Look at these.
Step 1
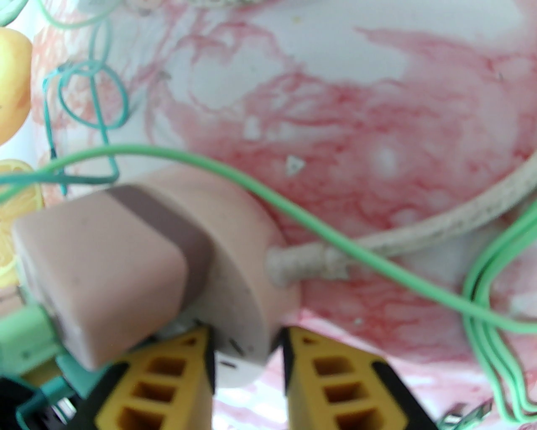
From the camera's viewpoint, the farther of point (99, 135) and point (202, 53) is point (99, 135).
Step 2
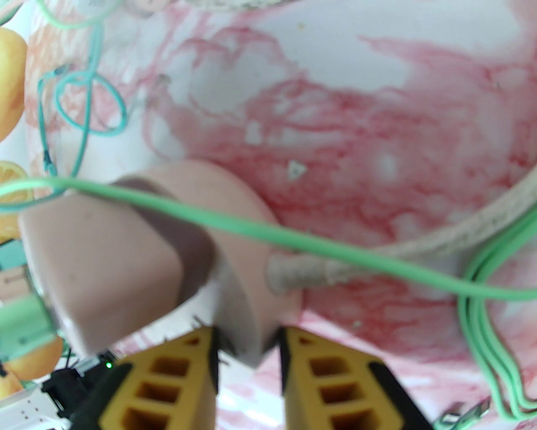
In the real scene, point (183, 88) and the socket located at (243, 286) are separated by 8.2 cm, point to point.
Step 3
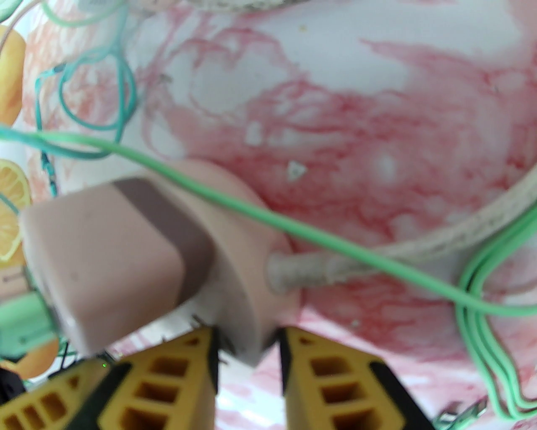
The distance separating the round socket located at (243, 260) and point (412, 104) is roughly 6.5 cm.
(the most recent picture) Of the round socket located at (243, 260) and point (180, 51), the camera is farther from point (180, 51).
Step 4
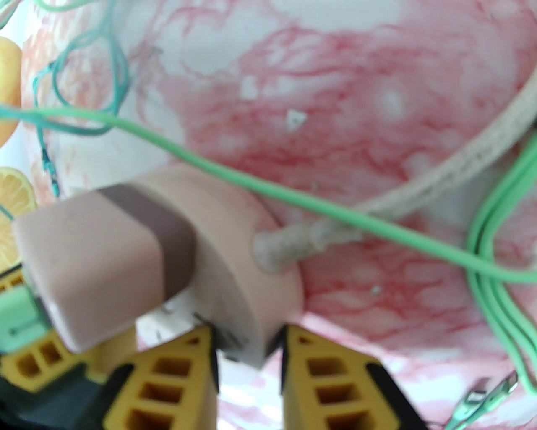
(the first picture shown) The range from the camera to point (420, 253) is 6.9 cm.
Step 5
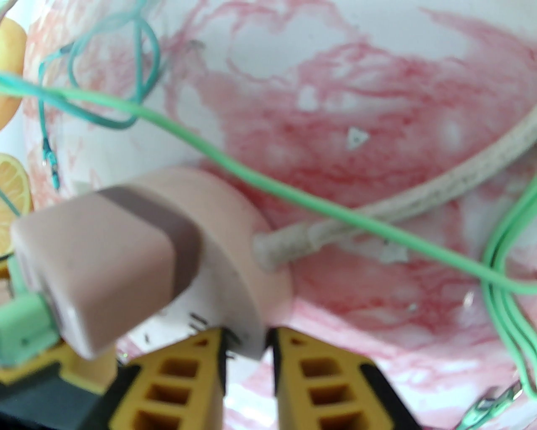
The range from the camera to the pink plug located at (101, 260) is 5.4 cm.
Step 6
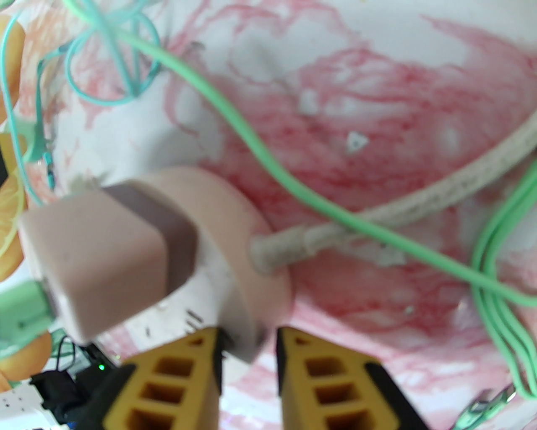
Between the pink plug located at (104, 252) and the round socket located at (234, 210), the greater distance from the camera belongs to the round socket.
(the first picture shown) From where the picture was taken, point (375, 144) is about 7.0 cm away.
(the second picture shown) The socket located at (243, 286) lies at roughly 7.7 cm from the camera.
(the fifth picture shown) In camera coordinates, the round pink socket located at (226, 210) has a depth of 9.0 cm.
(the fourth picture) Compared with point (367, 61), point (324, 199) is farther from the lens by 2.1 cm.
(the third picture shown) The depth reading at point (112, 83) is 14.1 cm.
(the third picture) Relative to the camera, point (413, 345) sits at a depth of 7.9 cm.
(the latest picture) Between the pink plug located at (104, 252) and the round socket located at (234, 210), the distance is 4.4 cm.
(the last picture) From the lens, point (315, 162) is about 8.8 cm away.
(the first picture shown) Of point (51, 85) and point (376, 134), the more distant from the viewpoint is point (51, 85).
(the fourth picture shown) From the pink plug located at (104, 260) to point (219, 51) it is 7.7 cm.
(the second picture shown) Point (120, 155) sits 15.3 cm from the camera.
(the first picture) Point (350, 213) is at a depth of 8.0 cm.
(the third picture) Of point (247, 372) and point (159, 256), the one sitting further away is point (247, 372).
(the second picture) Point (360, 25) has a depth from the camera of 6.2 cm.
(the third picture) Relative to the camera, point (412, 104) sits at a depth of 6.3 cm.
